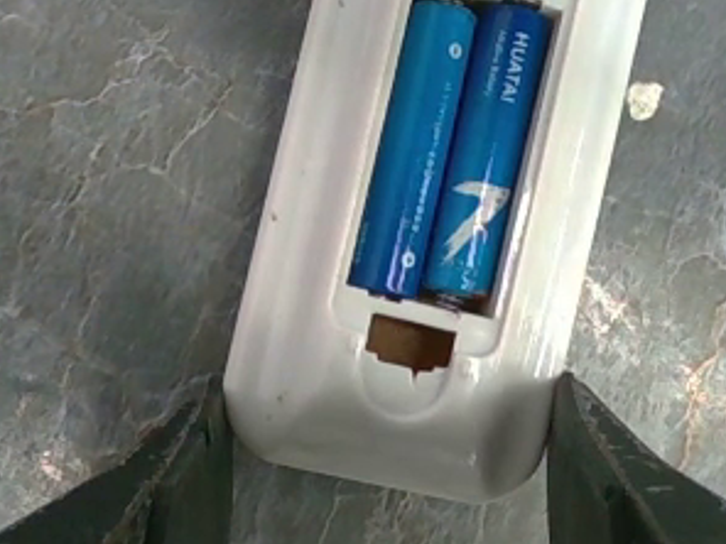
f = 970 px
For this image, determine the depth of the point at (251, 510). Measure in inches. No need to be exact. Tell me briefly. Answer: The estimated depth of the point at (251, 510) from the camera is 6 inches.
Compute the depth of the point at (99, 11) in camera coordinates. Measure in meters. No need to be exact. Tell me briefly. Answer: The point at (99, 11) sits 0.15 meters from the camera.
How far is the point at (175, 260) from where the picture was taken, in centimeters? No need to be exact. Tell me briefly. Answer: The z-distance from the camera to the point at (175, 260) is 15 centimeters.
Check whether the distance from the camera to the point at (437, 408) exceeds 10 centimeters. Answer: yes
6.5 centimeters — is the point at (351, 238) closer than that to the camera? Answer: no
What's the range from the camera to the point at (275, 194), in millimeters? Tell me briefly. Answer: The camera is separated from the point at (275, 194) by 142 millimeters.
